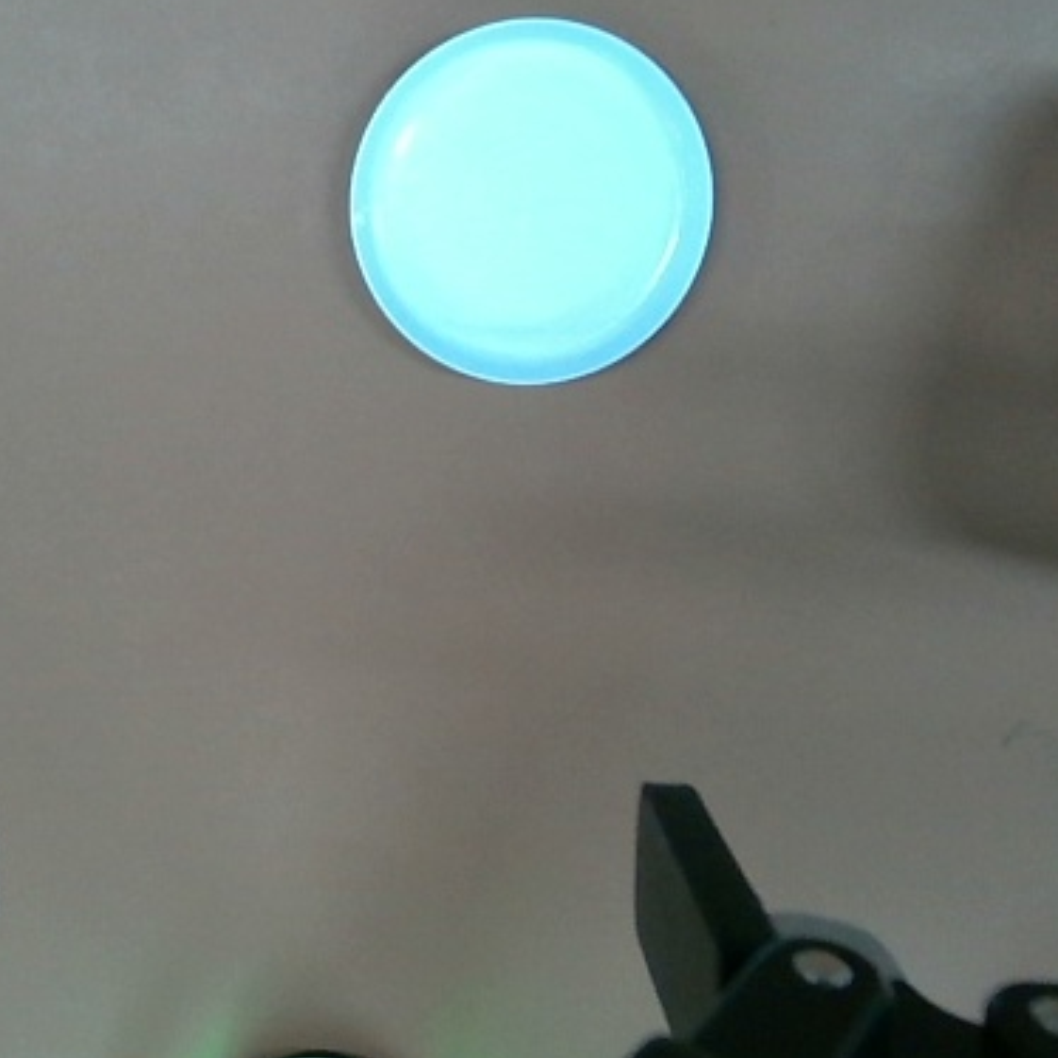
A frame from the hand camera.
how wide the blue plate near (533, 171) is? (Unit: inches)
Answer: 7.3 inches
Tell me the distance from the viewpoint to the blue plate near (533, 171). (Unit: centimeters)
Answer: 57.4 centimeters
